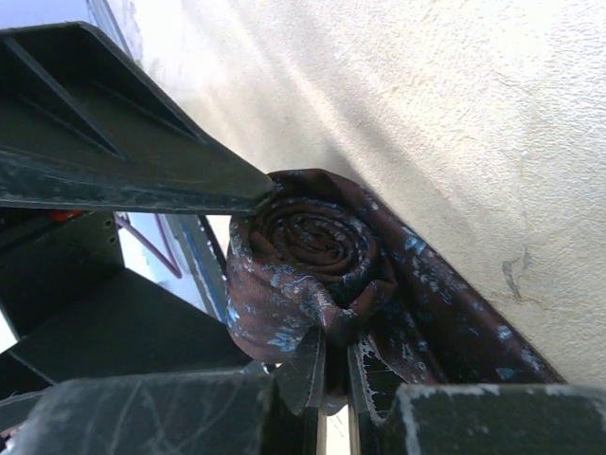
> Okay, the point at [19, 385] versus the point at [88, 281]: which one's closer to the camera? Reply in plain English.
Between the point at [88, 281] and the point at [19, 385], the nearer to the camera turns out to be the point at [19, 385].
> Depth-wise, the point at [6, 159] or the point at [433, 265]: which comes first? Reply in plain English.
Comparing how far the point at [6, 159] and the point at [433, 265] are from the camera, the nearer is the point at [6, 159].
> The point at [11, 288] or the point at [436, 242], farther from camera? Reply in plain English.
Of the two, the point at [11, 288] and the point at [436, 242], the farther is the point at [11, 288].
> How far away from the viewer does the point at [127, 209] sit? Reply in plain English.
From the lens, the point at [127, 209] is about 11.1 centimetres away.
